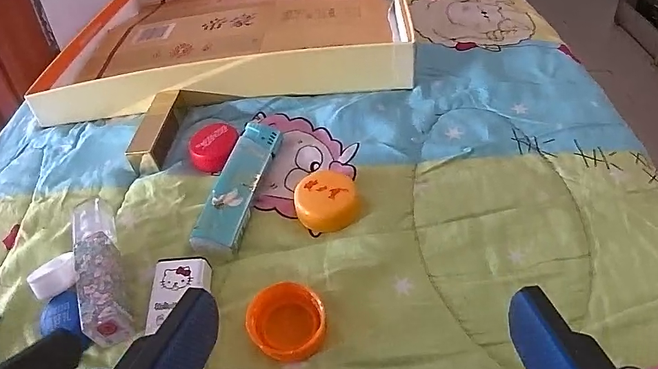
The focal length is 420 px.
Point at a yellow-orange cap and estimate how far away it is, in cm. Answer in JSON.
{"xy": [327, 202], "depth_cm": 19.1}
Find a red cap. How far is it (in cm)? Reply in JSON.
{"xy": [212, 147], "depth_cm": 22.2}
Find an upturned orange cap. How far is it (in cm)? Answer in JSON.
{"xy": [286, 321], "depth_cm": 16.0}
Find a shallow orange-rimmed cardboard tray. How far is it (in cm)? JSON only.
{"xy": [233, 92], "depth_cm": 26.2}
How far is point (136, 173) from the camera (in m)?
0.228
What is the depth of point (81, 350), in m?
0.142
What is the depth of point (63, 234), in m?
0.193
